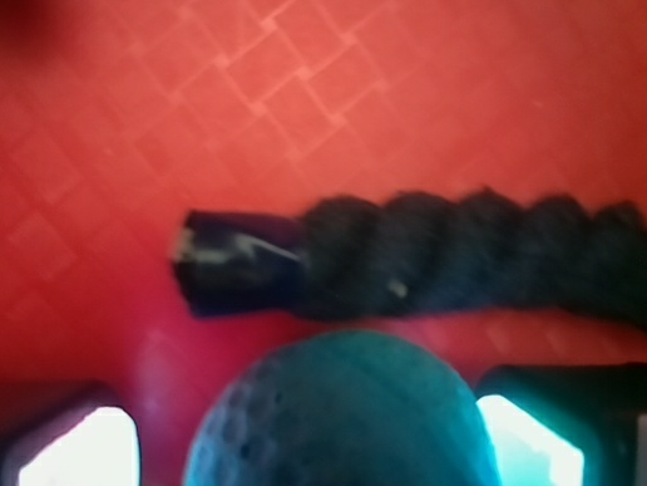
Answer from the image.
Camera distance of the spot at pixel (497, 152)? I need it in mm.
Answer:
85mm
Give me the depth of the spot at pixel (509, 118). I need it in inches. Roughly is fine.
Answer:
3in
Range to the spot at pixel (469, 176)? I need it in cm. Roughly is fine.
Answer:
8cm
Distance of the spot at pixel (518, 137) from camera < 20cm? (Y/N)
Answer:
Y
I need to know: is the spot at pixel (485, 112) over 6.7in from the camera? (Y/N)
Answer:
N
